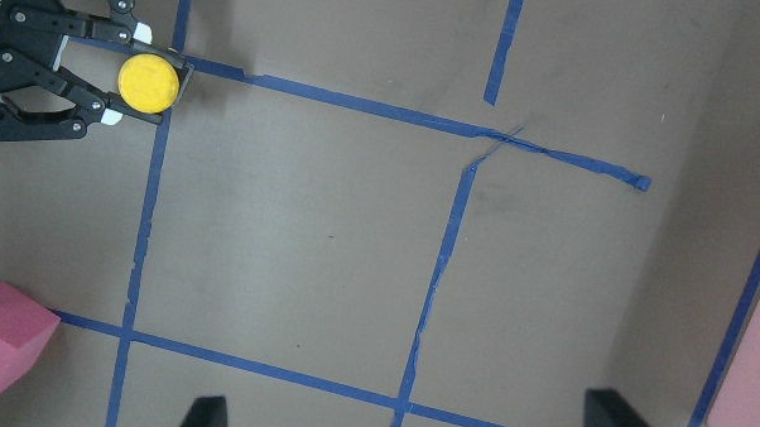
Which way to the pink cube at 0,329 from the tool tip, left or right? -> left
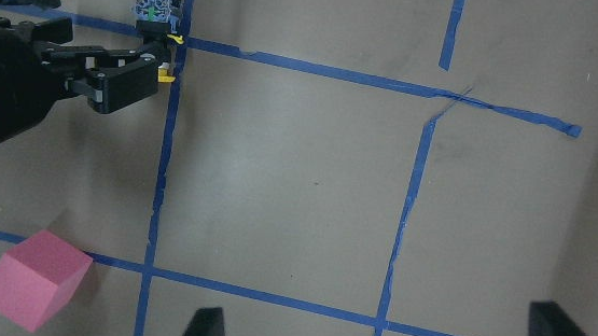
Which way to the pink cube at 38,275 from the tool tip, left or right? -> left
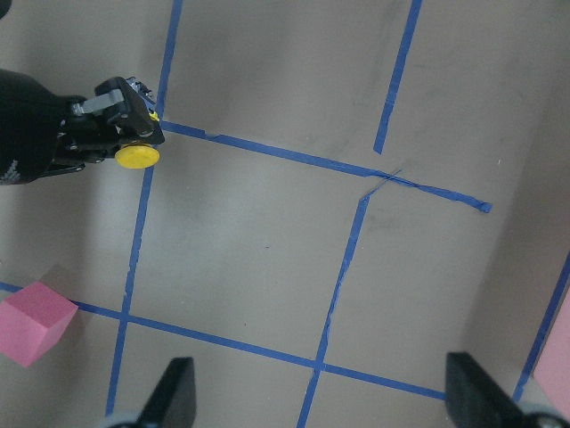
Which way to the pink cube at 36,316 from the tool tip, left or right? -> left
